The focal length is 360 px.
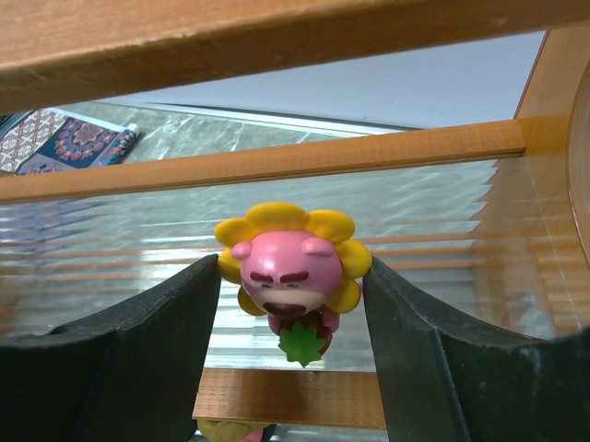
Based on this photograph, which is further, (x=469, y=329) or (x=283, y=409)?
(x=283, y=409)

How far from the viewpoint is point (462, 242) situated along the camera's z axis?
0.323 m

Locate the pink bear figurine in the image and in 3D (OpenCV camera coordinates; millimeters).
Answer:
(293, 277), at (-3, 19, 118)

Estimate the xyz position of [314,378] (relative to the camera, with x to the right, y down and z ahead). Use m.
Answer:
(0.005, 0.064, 0.146)

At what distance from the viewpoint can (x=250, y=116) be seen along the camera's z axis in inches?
18.88

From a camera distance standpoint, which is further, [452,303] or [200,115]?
[200,115]

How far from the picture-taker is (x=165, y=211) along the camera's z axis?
0.421 metres

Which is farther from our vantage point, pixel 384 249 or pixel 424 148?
pixel 384 249

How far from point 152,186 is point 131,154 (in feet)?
1.010

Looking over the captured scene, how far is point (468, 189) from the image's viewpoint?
34.9 centimetres

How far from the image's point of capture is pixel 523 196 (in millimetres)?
185

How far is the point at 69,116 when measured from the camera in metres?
0.565

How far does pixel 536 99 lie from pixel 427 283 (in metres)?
0.184

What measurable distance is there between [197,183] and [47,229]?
1.092 ft

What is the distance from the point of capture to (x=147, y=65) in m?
0.050

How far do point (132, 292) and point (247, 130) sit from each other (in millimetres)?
234

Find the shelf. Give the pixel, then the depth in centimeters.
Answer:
(277,159), 20.8 centimeters

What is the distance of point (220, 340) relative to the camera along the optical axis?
323 millimetres

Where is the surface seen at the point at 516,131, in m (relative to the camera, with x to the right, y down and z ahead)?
(0.111, -0.045, 0.185)
